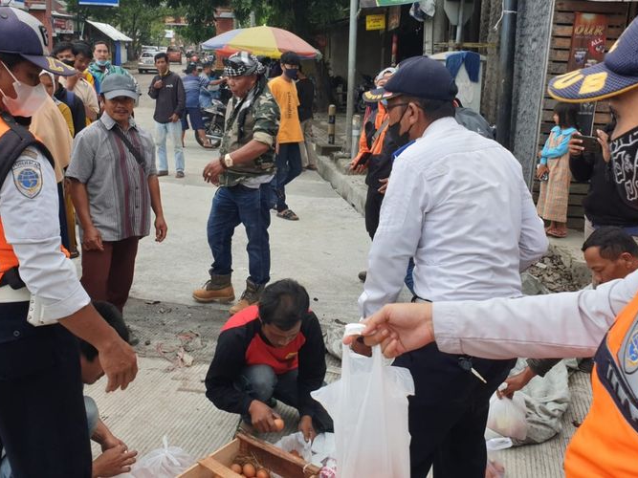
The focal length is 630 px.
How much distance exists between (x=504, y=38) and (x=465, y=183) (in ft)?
15.4

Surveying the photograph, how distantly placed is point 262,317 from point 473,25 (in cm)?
818

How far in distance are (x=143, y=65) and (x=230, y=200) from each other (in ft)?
133

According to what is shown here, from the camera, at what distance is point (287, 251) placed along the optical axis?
6294 mm

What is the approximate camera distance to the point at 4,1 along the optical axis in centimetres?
1439

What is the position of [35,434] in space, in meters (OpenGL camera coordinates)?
(-0.89, -0.61, -1.98)

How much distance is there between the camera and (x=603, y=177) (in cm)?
385

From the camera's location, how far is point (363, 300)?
2.27 metres

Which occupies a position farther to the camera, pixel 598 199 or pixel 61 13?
pixel 61 13

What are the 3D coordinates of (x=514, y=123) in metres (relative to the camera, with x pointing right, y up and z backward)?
(2.04, 1.20, -6.49)

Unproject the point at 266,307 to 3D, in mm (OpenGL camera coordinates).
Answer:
(-246, -321, -2942)

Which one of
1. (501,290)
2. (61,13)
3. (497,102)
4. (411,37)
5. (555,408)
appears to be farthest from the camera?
(61,13)

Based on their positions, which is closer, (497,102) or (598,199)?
(598,199)

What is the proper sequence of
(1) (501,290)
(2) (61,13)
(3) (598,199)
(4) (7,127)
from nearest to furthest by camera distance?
(4) (7,127), (1) (501,290), (3) (598,199), (2) (61,13)

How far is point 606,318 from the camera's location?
1408 millimetres

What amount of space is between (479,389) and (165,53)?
8.59 meters

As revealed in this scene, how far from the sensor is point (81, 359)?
243 centimetres

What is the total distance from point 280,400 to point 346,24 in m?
17.4

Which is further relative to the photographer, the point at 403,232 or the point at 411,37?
the point at 411,37

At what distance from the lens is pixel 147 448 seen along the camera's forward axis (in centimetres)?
313

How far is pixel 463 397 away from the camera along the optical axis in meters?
2.10

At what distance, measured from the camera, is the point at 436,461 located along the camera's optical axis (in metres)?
2.50

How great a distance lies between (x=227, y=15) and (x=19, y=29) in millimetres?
27922
